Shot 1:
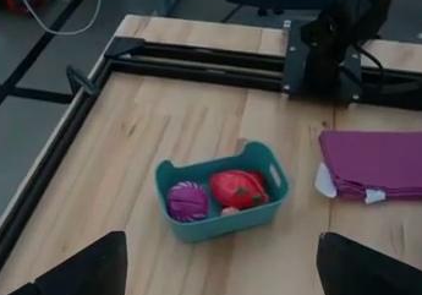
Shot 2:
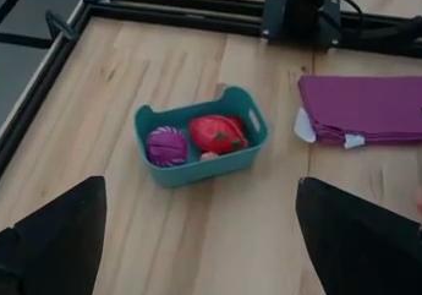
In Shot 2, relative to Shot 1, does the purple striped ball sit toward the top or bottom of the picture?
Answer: top
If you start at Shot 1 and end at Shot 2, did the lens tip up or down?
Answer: down
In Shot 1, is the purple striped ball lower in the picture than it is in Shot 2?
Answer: yes
